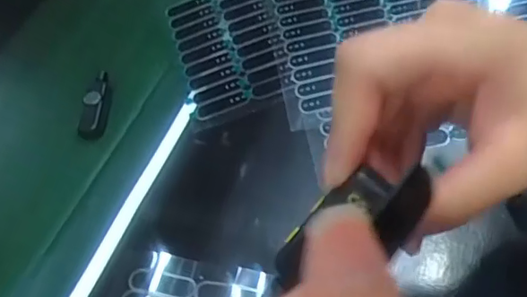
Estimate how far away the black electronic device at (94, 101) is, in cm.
39.7
